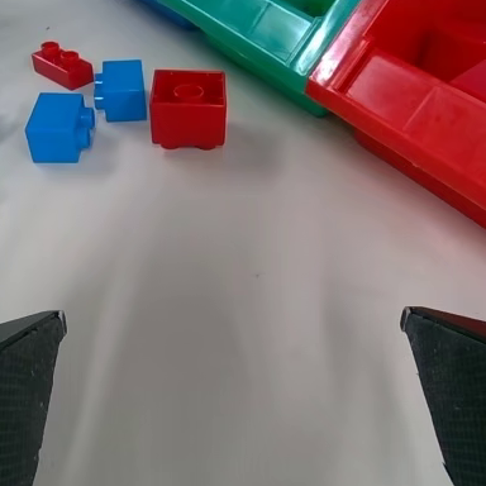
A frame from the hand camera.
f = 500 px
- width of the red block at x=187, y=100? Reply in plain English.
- The red block at x=187, y=100 measures 3.2 centimetres across.
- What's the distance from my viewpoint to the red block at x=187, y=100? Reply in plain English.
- The camera is separated from the red block at x=187, y=100 by 22.0 centimetres.
